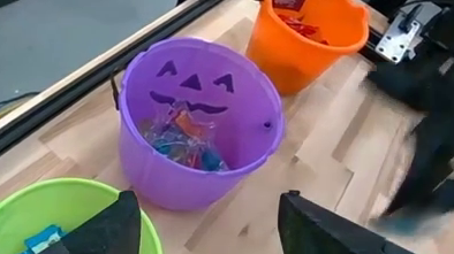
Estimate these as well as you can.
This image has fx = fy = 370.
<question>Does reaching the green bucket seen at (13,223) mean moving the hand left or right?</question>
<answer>left</answer>
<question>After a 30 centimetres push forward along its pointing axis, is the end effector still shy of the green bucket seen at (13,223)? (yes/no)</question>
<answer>no</answer>
